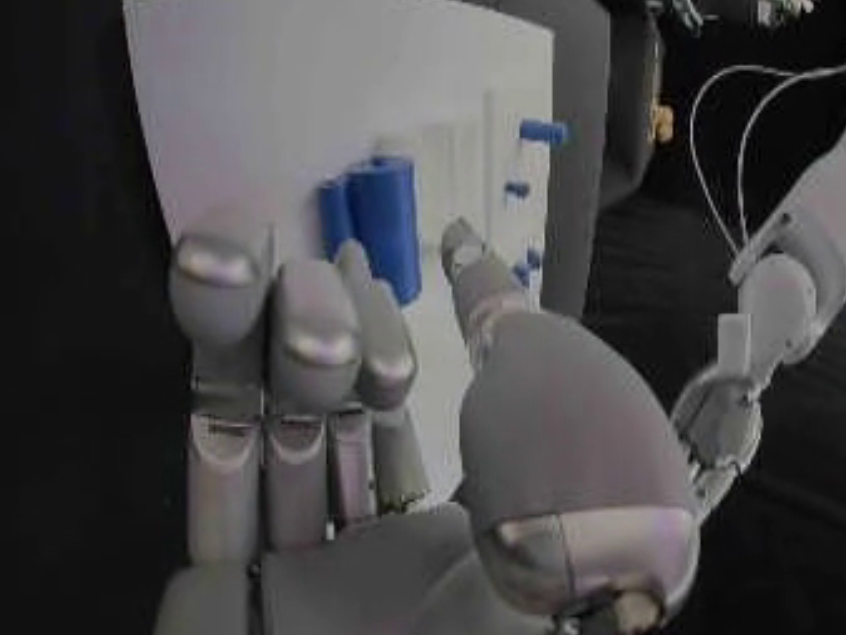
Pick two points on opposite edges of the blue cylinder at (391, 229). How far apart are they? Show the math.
Physical size ≈ 2.8 cm
Opposite edges: (354, 232), (414, 228)
Size in pixels = √((414 - 354)² + (232 - 228)²) = 60 px
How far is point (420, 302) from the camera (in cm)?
23.3
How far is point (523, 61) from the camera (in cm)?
27.2
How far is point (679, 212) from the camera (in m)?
2.404
